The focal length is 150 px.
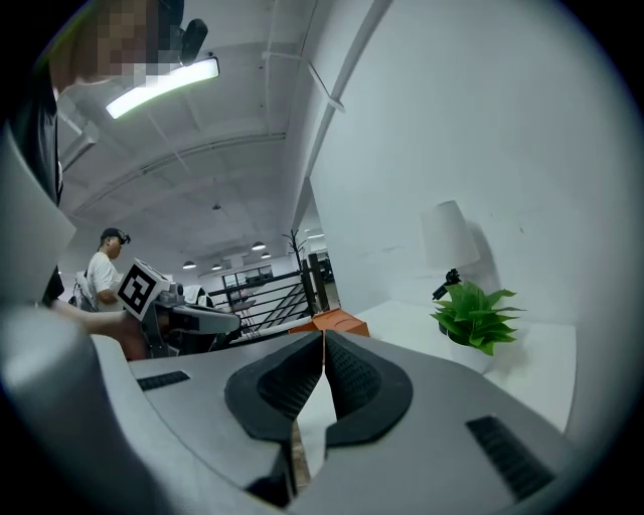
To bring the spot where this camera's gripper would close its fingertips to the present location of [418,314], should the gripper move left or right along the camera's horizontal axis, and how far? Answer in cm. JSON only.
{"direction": "right", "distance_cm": 40.7}

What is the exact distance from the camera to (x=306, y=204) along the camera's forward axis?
2.692 meters

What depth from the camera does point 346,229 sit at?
3.941 feet

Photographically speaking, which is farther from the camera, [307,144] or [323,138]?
[307,144]

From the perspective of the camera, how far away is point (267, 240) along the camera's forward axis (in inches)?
206.90

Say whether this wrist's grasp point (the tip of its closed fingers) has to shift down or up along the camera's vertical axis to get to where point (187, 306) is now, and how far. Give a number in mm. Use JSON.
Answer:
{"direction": "down", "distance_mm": 31}

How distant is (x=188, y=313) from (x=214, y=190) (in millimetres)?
4478

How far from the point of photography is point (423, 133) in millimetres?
407

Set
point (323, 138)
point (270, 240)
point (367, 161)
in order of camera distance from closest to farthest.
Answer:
point (367, 161) < point (323, 138) < point (270, 240)

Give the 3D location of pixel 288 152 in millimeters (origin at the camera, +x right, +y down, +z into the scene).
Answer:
(-629, -1871, 2363)

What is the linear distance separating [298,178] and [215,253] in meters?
5.162

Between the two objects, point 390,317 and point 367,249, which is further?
point 367,249

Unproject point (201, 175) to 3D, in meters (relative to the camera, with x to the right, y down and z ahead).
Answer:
(-2.748, -1.837, 2.629)

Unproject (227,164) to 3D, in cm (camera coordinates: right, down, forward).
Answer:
(-207.5, -200.8, 266.9)

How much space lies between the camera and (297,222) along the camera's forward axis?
361.0 centimetres

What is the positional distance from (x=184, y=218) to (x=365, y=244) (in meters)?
5.590

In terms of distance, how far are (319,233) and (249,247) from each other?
2.664 metres

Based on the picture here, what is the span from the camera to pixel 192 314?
171 millimetres

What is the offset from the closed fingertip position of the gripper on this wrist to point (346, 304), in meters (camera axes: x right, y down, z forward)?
(0.253, 0.452, 1.447)

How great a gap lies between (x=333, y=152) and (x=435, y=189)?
92.2cm

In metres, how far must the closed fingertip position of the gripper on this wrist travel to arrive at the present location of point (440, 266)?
0.414

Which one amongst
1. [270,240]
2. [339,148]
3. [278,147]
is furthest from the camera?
[270,240]

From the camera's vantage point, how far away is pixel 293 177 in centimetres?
240.8

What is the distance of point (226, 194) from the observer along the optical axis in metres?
3.626

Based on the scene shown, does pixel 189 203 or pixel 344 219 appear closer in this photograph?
pixel 344 219

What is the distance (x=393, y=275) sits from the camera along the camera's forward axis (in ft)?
2.578

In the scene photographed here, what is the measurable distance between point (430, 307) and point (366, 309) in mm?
637
